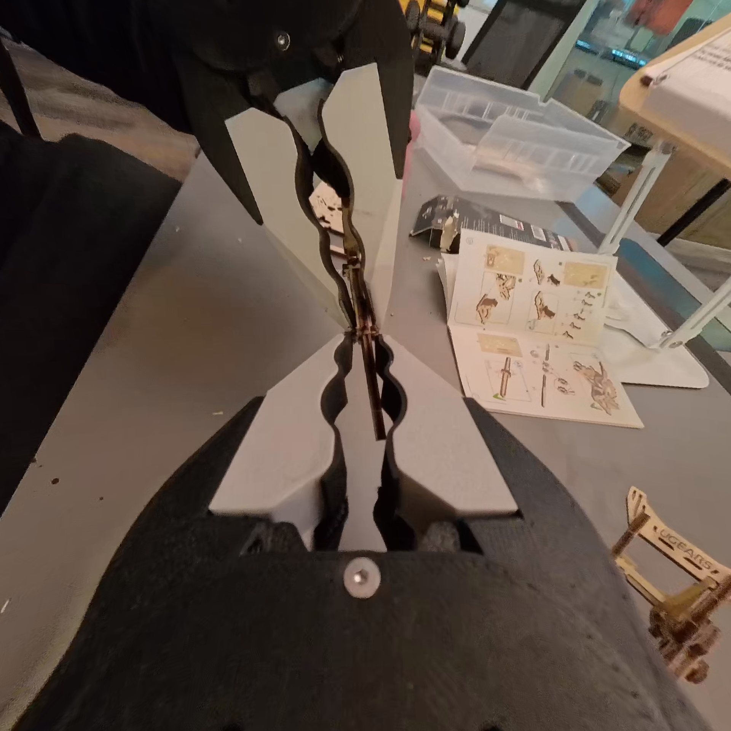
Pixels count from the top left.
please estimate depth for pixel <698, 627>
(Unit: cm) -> It's 13.1cm away.
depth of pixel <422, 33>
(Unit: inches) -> Estimated at 35.3in.
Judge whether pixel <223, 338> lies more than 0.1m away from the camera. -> yep
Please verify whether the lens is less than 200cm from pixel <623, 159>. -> nope
